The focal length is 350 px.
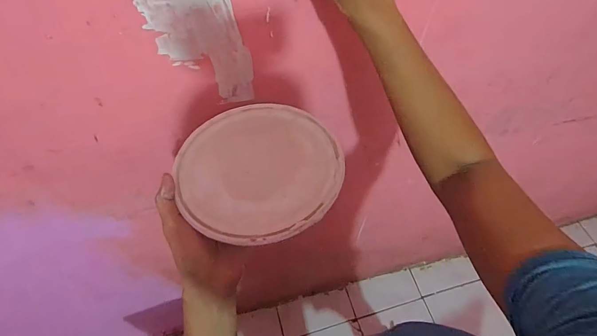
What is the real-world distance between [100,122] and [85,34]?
5.38 inches

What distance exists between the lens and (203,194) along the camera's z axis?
13.89 inches

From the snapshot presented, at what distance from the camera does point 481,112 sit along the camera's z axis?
0.712 m

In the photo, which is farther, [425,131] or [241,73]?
[241,73]

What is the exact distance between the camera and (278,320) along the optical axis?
142.9 cm

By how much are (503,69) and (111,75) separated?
669 mm

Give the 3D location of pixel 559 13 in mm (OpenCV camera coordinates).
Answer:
(450, -267, 599)

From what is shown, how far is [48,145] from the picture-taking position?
464 mm

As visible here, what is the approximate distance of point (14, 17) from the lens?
0.334m

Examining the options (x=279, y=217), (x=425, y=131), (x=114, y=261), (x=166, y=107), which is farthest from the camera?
(x=114, y=261)

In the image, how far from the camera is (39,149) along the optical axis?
0.465 meters

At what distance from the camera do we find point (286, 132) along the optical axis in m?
0.394

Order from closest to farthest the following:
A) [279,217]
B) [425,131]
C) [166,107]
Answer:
[279,217] < [425,131] < [166,107]

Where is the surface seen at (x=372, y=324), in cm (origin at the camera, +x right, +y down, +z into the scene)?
(30.7, 64.6, 143.3)

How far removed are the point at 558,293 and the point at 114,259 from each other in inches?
55.85

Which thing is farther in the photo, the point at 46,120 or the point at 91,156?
the point at 91,156

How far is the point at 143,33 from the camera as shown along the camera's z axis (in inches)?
14.86

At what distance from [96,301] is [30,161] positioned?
44.62 inches

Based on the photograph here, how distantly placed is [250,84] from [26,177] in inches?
13.62

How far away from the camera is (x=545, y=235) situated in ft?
0.958

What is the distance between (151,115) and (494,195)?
0.433 meters

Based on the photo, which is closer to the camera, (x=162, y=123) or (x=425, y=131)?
(x=425, y=131)

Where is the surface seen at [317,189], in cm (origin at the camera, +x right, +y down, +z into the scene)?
(1.9, 2.2, 34.8)
